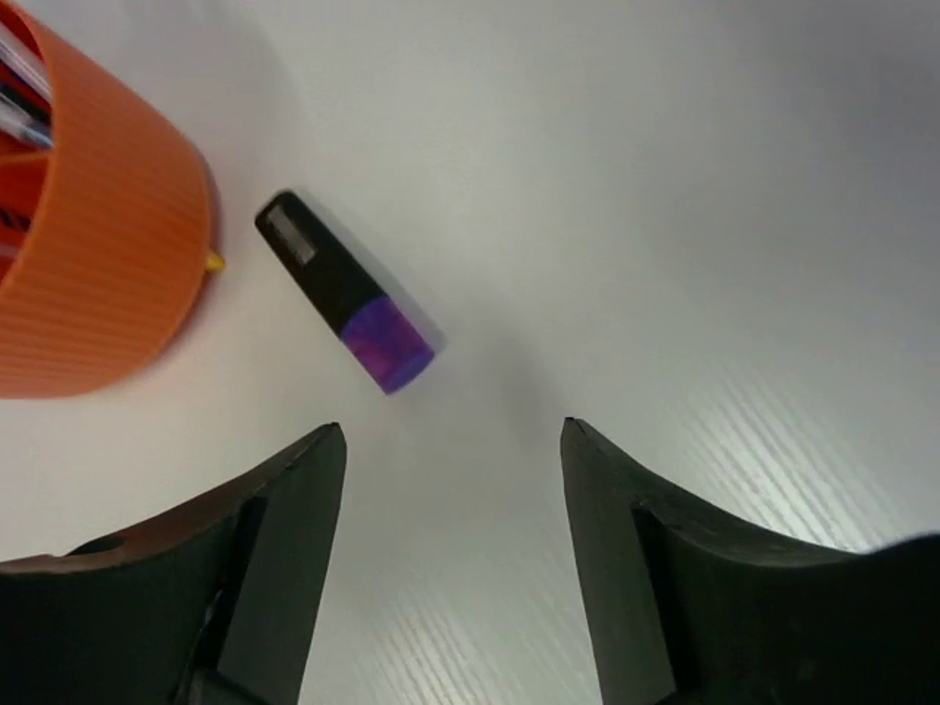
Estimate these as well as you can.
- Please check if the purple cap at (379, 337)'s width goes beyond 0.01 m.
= Yes
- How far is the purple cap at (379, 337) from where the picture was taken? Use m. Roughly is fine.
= 0.23
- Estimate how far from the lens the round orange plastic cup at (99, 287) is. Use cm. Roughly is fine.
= 20
